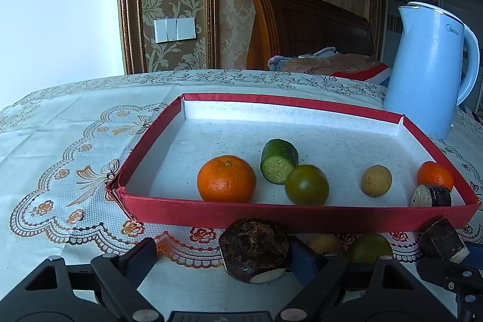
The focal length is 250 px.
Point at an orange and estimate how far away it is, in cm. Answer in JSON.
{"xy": [225, 178], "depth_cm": 17.3}
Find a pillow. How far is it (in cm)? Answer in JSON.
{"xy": [324, 62], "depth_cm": 108.6}
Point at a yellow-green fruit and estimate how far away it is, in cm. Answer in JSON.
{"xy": [371, 245], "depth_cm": 12.6}
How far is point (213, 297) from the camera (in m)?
0.134
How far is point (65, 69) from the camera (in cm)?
67.2
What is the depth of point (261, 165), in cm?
20.6
